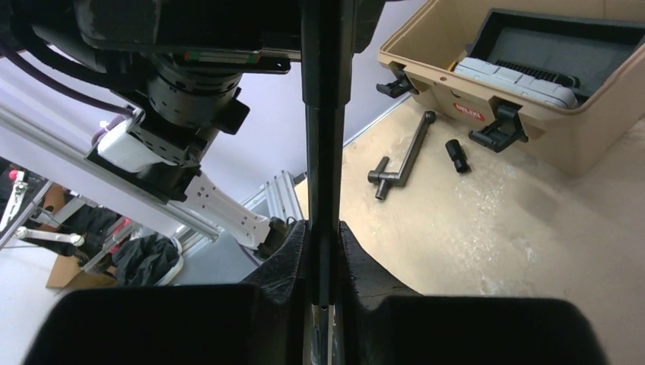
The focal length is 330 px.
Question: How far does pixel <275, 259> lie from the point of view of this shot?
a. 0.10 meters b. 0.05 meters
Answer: a

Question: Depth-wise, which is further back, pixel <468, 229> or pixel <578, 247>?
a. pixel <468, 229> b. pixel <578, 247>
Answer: a

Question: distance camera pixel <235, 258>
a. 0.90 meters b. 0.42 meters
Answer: a

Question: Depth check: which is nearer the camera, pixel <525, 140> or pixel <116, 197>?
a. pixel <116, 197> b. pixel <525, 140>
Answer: b

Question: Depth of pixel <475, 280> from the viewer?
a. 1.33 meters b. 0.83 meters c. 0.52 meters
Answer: c

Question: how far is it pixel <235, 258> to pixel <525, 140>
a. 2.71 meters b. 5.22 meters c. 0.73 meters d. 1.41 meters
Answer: c

